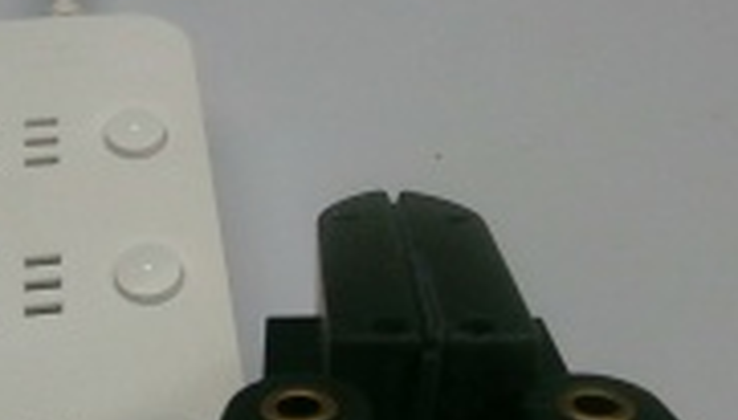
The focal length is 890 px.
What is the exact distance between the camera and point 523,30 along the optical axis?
318mm

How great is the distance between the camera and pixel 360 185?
26.1 cm

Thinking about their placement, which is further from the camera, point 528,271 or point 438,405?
point 528,271

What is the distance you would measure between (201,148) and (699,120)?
0.17m

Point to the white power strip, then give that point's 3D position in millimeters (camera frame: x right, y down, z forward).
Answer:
(59, 291), at (-67, 18, 187)

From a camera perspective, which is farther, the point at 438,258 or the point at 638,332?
the point at 638,332

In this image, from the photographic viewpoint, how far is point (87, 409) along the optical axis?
17.0cm

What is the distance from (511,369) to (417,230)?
28mm

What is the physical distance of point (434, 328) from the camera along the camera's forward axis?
0.09 meters

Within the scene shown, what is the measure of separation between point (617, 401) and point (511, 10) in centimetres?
26.3

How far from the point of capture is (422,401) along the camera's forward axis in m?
0.08

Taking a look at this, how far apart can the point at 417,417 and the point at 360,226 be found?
31 millimetres

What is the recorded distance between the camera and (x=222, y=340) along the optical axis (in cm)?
18.4

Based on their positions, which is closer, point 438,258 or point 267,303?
point 438,258

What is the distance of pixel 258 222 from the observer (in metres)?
0.25

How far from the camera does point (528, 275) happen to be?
0.803ft

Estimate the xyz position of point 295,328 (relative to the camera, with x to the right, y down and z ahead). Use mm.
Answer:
(-8, 13, 98)

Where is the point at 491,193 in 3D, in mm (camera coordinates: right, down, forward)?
(35, -4, 264)
